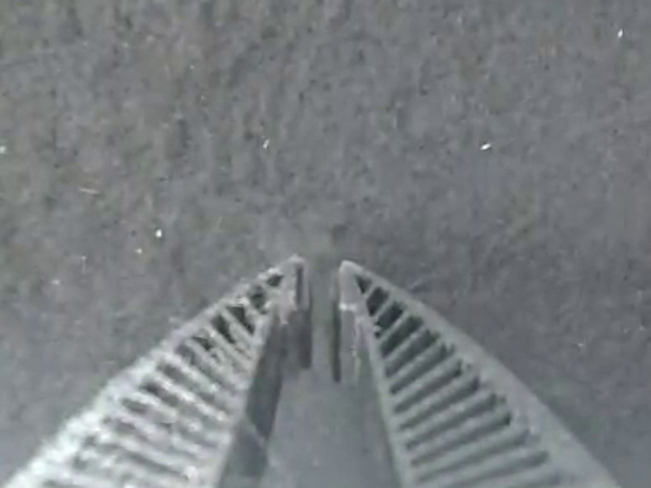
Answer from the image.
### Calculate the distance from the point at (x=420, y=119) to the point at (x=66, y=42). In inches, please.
They're about 2.7 inches apart.

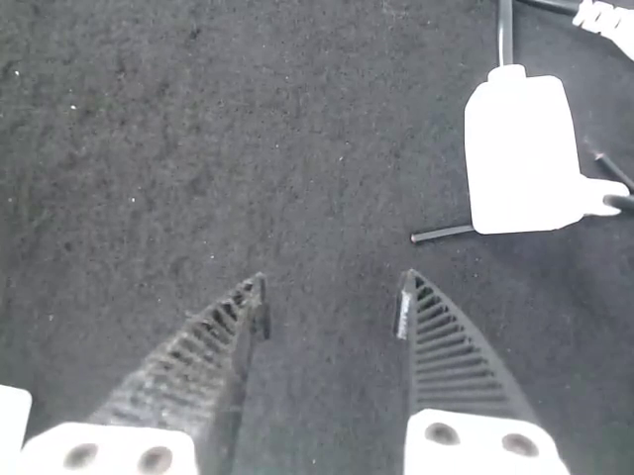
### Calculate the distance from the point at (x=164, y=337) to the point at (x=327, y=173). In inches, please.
They're about 3.3 inches apart.

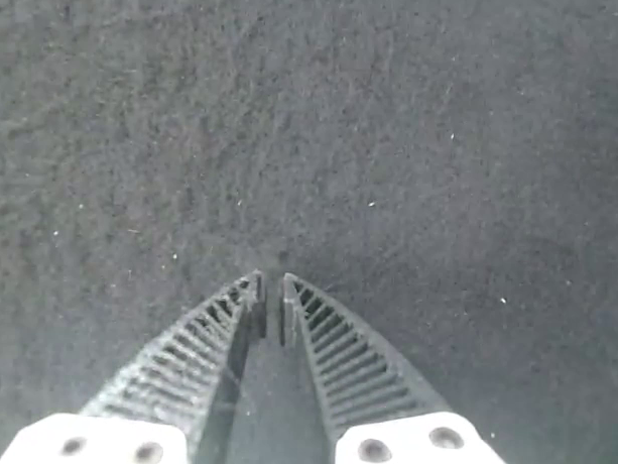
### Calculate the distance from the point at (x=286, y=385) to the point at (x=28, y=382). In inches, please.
They're about 3.2 inches apart.

